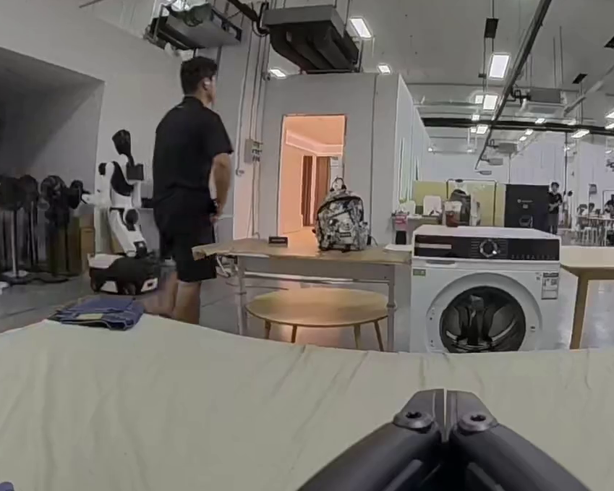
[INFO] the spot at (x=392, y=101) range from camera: 20.5ft
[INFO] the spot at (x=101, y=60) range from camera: 15.2ft
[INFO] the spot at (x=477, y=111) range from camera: 23.4ft
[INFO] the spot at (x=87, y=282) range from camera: 13.8ft
